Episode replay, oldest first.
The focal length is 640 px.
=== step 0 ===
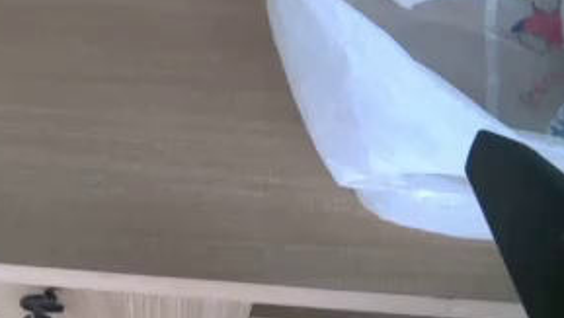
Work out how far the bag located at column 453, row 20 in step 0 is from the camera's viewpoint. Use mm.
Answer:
566
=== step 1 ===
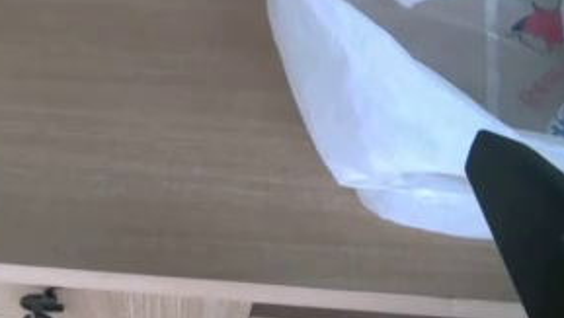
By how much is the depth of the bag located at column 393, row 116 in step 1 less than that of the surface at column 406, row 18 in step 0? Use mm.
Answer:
179
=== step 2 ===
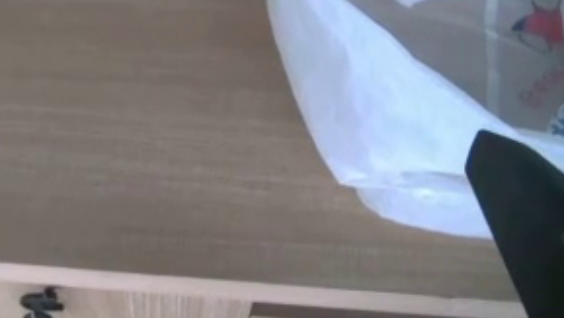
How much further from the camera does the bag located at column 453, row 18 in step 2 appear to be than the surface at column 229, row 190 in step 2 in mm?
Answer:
120
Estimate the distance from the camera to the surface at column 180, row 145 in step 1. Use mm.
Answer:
462
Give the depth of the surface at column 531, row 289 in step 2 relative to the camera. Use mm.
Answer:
117
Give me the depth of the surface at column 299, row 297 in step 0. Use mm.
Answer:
422
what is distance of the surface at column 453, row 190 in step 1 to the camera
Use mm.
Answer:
400
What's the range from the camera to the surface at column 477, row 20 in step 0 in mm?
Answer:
575
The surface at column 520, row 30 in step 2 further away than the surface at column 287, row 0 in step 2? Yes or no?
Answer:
Yes.
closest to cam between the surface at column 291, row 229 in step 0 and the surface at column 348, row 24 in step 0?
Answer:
surface at column 348, row 24 in step 0
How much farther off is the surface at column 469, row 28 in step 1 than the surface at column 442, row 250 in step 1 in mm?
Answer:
121
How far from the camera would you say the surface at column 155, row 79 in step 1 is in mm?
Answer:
495
